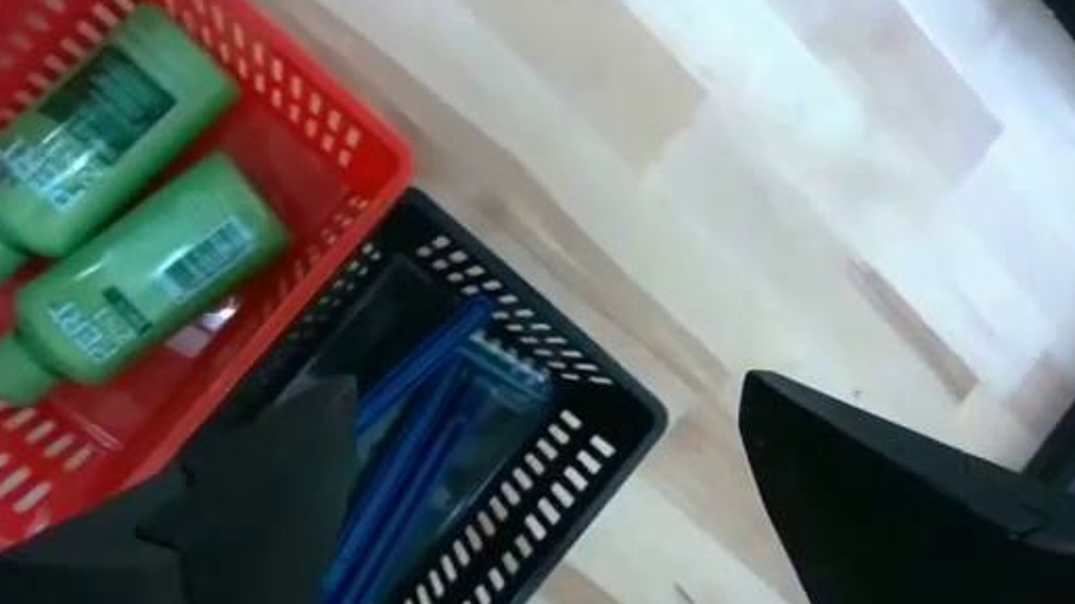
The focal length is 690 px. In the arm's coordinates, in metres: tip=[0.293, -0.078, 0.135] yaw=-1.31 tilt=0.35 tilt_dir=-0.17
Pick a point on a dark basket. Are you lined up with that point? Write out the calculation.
Dark basket: at (546, 454)
Going straight down, the gripper lands at: (479, 336)
Error right in the image ≈ 0.026 m
Error up in the image ≈ -0.044 m
Image right, in the arm's axes = (cos(yaw), sin(yaw)) = (cos(-1.31), sin(-1.31)) = (0.258, -0.966)
Image up, in the arm's axes = (-sin(yaw), cos(yaw)) = (0.966, 0.258)
Move = error right × image right + error up × image up = 0.026 × (0.258, -0.966) + (-0.044) × (0.966, 0.258) = (-0.036, -0.036) m
New position = tip + move = (0.293, -0.078) + (-0.036, -0.036) = (0.257, -0.114) m
Length of the move = √((-0.036)² + (-0.036)²) = 0.051 m
Lined up (within 0.02 m)? 0.051 ≥ 0.02, so no
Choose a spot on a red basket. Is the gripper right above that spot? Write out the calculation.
Red basket: at (358, 143)
Going straight down, the gripper lands at: (479, 336)
Error right in the image ≈ -0.037 m
Error up in the image ≈ 0.059 m
Image right, in the arm's axes = (cos(yaw), sin(yaw)) = (cos(-1.31), sin(-1.31)) = (0.258, -0.966)
Image up, in the arm's axes = (-sin(yaw), cos(yaw)) = (0.966, 0.258)
Move = error right × image right + error up × image up = -0.037 × (0.258, -0.966) + 0.059 × (0.966, 0.258) = (0.047, 0.051) m
New position = tip + move = (0.293, -0.078) + (0.047, 0.051) = (0.340, -0.027) m
Length of the move = √(0.047² + 0.051²) = 0.069 m
Lined up (within 0.02 m)? 0.069 ≥ 0.02, so no
